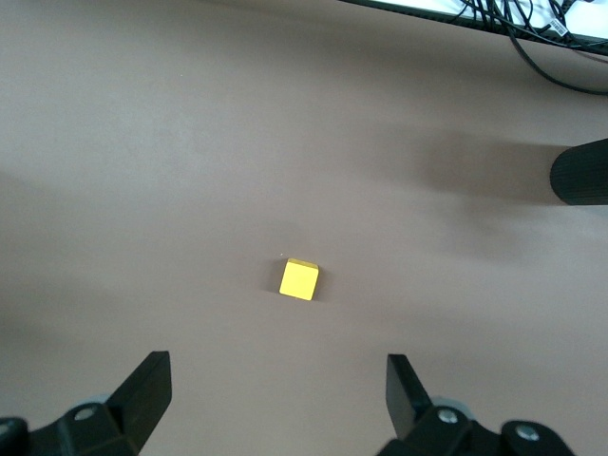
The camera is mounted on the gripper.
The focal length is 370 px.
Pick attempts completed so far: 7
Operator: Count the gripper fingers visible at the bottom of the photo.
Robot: Two fingers
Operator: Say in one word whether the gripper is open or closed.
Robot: Open
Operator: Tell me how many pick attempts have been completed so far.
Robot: 7 pick attempts have been completed so far.
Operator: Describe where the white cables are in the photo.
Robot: The cables are black, not white, and they're in the top right corner.
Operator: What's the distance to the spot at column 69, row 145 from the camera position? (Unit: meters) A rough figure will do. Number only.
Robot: 0.59
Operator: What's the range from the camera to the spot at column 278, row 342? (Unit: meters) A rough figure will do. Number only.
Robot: 0.61
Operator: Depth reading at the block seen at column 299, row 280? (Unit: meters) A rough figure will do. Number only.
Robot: 0.55
